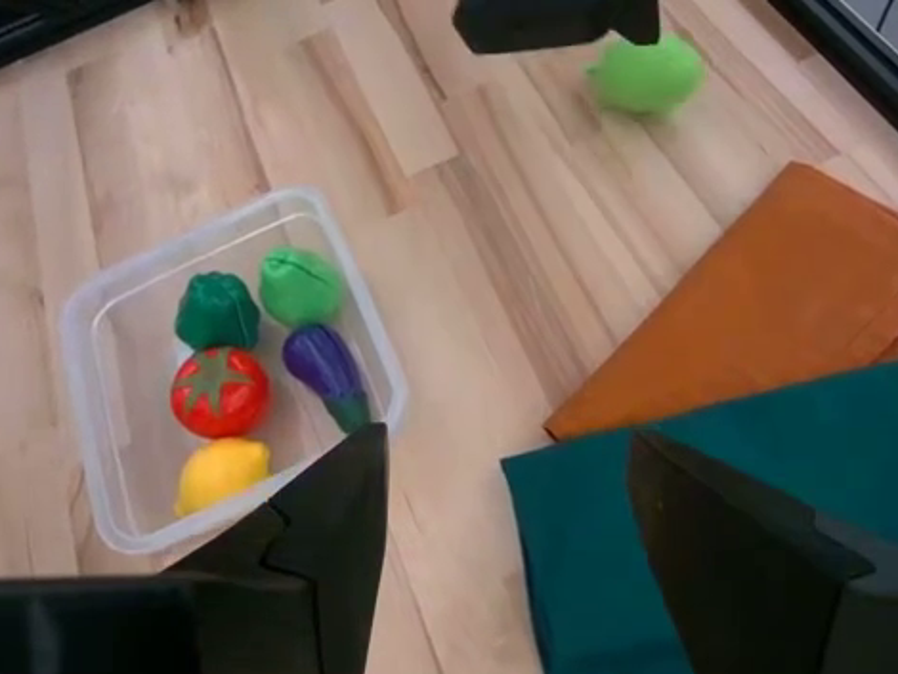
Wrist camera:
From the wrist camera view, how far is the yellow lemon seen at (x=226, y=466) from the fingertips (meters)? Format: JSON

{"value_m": 0.261}

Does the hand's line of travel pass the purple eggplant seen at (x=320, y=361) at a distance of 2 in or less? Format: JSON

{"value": false}

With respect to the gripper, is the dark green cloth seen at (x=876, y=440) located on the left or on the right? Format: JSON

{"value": "right"}

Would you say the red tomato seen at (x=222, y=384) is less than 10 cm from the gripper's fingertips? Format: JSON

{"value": false}

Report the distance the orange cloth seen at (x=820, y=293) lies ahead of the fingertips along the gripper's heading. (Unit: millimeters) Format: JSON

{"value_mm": 242}

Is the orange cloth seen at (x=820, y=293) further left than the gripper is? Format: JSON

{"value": false}

